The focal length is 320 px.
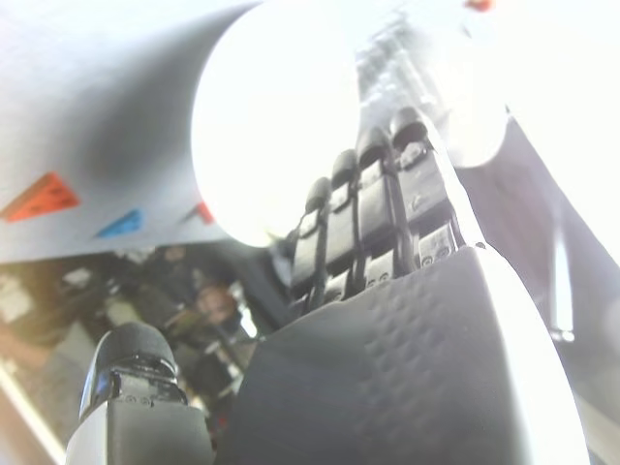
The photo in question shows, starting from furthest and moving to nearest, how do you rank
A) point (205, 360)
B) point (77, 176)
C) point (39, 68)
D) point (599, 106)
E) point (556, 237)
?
point (205, 360)
point (556, 237)
point (599, 106)
point (77, 176)
point (39, 68)

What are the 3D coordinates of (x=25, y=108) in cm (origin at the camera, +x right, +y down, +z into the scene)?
(-16.7, -7.6, 16.9)

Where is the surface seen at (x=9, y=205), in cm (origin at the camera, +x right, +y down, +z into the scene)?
(-23.2, -3.0, 22.3)

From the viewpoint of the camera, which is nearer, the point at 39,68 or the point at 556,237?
the point at 39,68

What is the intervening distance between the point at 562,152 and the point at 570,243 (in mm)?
251

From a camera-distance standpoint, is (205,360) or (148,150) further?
(205,360)

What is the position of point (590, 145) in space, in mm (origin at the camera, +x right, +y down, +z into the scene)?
(351, -138, 424)

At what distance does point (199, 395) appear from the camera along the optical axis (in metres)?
2.14

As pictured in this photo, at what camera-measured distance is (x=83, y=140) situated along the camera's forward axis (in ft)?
0.72

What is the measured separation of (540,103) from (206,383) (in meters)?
2.35

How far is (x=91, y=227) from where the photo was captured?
33.6 cm

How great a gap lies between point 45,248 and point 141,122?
0.18 meters

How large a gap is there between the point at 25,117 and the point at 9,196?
7.8 centimetres

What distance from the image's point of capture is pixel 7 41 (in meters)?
0.14

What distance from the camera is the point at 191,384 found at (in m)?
2.12

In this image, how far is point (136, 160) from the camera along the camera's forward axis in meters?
0.28

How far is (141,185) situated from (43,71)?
0.18 meters

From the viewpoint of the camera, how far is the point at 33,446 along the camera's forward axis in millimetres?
431

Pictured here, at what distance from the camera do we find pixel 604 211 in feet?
1.51

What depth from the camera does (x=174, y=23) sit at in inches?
7.20

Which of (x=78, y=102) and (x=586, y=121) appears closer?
(x=78, y=102)

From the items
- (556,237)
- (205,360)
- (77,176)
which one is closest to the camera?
(77,176)

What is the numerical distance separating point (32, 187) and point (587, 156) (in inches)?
24.08
